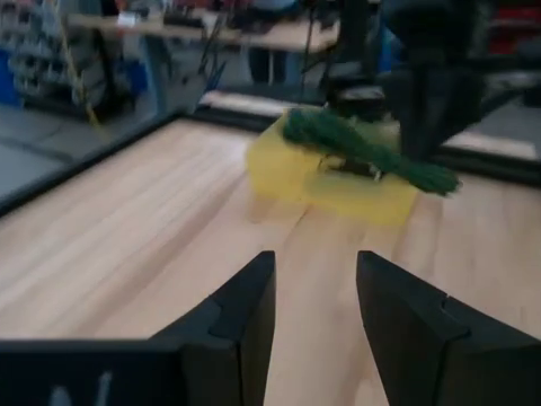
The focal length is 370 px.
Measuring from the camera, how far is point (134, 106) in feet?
11.317

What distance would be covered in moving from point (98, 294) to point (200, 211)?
7.13 inches

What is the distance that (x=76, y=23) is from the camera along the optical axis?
2.517 meters

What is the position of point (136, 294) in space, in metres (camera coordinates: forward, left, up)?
(0.410, 0.148, -0.102)

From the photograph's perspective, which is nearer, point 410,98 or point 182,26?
point 410,98

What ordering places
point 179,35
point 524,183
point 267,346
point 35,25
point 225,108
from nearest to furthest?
1. point 267,346
2. point 524,183
3. point 225,108
4. point 179,35
5. point 35,25

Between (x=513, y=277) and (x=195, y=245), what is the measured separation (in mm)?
395

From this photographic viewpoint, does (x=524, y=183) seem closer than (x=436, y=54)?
No

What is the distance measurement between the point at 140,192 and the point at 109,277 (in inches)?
7.45

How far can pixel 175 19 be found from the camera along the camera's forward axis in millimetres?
2325

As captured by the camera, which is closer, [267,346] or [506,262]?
[267,346]

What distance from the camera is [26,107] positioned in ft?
11.207

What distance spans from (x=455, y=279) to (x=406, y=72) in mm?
264

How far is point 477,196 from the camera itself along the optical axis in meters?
0.573

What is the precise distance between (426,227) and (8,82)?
392.8cm

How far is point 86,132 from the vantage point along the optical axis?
3.004 meters

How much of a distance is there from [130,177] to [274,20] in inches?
82.33

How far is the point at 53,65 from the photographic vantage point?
9.728 ft

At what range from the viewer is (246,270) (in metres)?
0.091

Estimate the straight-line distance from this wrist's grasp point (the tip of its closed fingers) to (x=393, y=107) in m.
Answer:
0.222

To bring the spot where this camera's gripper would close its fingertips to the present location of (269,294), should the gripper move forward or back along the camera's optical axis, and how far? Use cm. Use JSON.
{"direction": "back", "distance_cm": 2.2}

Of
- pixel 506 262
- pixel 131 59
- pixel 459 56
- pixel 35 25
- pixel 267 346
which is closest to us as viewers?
pixel 267 346

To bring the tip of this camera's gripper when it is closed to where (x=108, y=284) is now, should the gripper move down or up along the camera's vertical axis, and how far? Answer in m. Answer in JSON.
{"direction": "down", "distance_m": 0.074}

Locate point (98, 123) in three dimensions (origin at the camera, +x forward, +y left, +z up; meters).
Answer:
(3.069, 1.417, 0.656)

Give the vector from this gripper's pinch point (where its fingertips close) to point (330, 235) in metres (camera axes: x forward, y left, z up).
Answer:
(0.383, -0.067, -0.023)

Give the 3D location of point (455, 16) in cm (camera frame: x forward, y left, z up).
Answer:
(25.5, -13.3, 13.4)

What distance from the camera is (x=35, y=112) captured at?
10.972 feet
